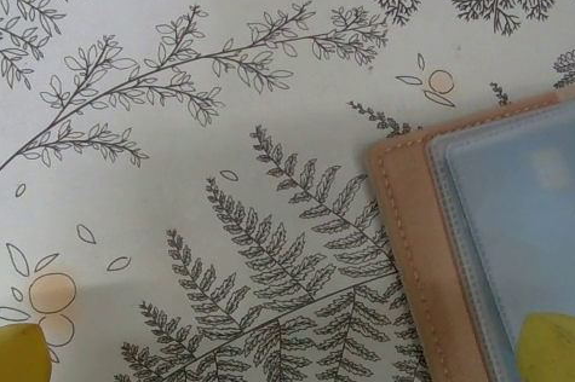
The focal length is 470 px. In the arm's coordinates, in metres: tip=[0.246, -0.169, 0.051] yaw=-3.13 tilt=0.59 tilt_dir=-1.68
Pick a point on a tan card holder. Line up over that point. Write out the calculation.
Tan card holder: at (398, 162)
Going straight down, the gripper lands at: (270, 311)
Gap right in the picture ≈ 0.037 m
Gap up in the picture ≈ 0.041 m
Picture right, in the arm's axes = (cos(yaw), sin(yaw)) = (cos(-3.13), sin(-3.13)) = (-1.000, -0.012)
Picture up, in the arm's axes = (-sin(yaw), cos(yaw)) = (0.012, -1.000)
Move = gap right × picture right + gap up × picture up = 0.037 × (-1.000, -0.012) + 0.041 × (0.012, -1.000) = (-0.037, -0.041) m
Goal = tip + move = (0.246, -0.169) + (-0.037, -0.041) = (0.209, -0.210) m
Distance to move = √((-0.037)² + (-0.041)²) = 0.055 m
Lined up already (within 0.02 m)? 0.055 ≥ 0.02, so no
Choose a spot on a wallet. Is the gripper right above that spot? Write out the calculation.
Wallet: at (517, 206)
Going straight down, the gripper lands at: (270, 311)
Gap right in the picture ≈ 0.072 m
Gap up in the picture ≈ 0.028 m
Picture right, in the arm's axes = (cos(yaw), sin(yaw)) = (cos(-3.13), sin(-3.13)) = (-1.000, -0.012)
Picture up, in the arm's axes = (-sin(yaw), cos(yaw)) = (0.012, -1.000)
Move = gap right × picture right + gap up × picture up = 0.072 × (-1.000, -0.012) + 0.028 × (0.012, -1.000) = (-0.072, -0.029) m
Goal = tip + move = (0.246, -0.169) + (-0.072, -0.029) = (0.174, -0.198) m
Distance to move = √((-0.072)² + (-0.029)²) = 0.078 m
Lined up (within 0.02 m)? 0.078 ≥ 0.02, so no
